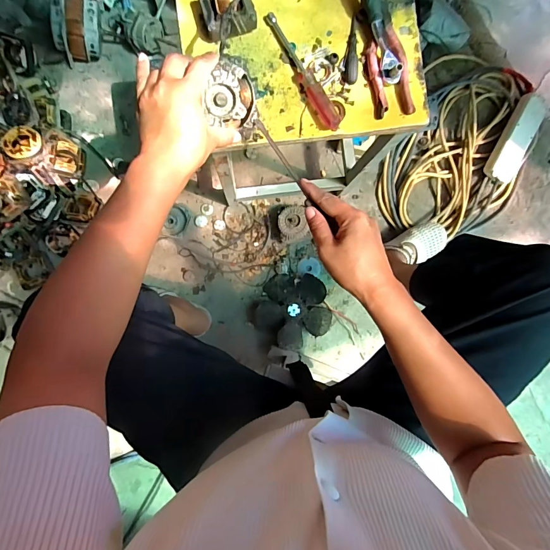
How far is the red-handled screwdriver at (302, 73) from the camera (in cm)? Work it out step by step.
Edge pixels: (264, 18), (338, 127)
Physical size across the view ≈ 18.0 cm
Size in pixels = sqrt((338 - 264)^2 + (127 - 18)^2) = 132 px
Focal length ≈ 350 px
Distance = focal length * physical size / size in pixels = 350 * 18.0 / 132 = 47.7 cm
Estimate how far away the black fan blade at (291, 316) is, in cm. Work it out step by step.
Edge pixels: (251, 313), (332, 313)
Physical size across the view ≈ 20.7 cm
Size in pixels = 332 - 251 = 81 px
Distance = focal length * physical size / size in pixels = 350 * 20.7 / 81 = 89.4 cm
